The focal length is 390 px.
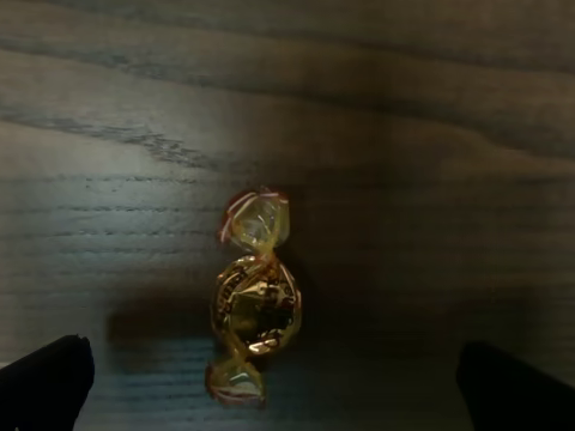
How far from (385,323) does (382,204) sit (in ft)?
0.107

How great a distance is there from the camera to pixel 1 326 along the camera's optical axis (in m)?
0.102

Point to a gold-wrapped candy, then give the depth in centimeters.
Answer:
[255,298], 9.5 centimeters

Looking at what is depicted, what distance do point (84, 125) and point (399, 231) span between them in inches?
3.32

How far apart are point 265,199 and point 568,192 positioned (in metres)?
0.080

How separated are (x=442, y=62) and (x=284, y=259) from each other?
0.208ft

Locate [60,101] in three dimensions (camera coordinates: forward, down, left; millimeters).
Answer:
(95, -28, 56)

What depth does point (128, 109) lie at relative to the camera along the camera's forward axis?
96mm

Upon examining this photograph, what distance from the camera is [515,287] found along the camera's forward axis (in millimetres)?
107

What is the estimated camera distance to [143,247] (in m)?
0.101

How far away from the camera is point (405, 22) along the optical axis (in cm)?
9.7

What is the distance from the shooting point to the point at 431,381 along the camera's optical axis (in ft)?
0.357

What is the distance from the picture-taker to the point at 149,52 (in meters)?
0.095

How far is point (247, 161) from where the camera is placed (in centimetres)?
9.9

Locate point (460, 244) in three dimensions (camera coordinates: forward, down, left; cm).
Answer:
(10.4, 0.8, -4.6)
